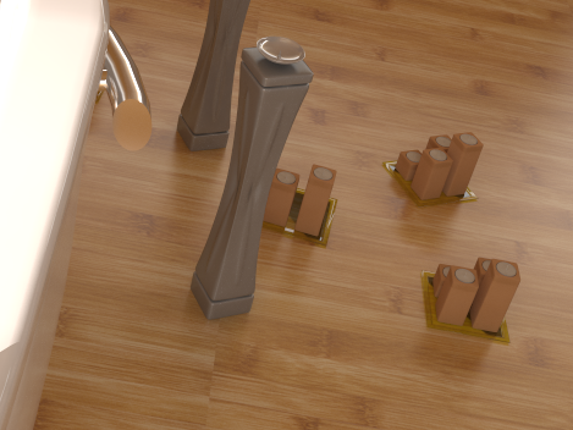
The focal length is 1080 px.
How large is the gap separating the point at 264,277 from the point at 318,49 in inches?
31.8

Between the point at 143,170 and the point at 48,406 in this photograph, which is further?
the point at 143,170

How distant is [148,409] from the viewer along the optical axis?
1561mm

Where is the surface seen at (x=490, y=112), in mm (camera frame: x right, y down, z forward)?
(451, -227, 2405)

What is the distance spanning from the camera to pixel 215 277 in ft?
5.52

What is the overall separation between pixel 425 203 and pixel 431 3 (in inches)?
34.4

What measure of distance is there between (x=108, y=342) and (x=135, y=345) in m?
0.04

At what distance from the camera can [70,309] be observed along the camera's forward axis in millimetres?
1676

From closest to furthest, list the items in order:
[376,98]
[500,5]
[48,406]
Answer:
[48,406] < [376,98] < [500,5]

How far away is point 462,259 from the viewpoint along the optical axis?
1981 mm

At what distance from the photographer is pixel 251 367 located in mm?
1667

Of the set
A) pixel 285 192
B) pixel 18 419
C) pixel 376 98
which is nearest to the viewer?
pixel 18 419

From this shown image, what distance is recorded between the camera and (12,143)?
0.91m

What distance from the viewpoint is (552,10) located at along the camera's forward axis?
289 cm

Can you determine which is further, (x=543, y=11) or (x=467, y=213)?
(x=543, y=11)

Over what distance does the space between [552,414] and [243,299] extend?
51cm

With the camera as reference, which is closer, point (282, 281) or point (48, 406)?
point (48, 406)

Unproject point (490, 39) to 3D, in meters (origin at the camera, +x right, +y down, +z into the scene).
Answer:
(0.51, -0.44, 2.68)

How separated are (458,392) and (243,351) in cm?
34

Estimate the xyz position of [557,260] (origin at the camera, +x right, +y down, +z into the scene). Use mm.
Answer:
(502, 83, 2040)

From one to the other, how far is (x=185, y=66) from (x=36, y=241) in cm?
146

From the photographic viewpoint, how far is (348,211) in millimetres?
2017

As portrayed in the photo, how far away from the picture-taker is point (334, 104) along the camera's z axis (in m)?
2.29
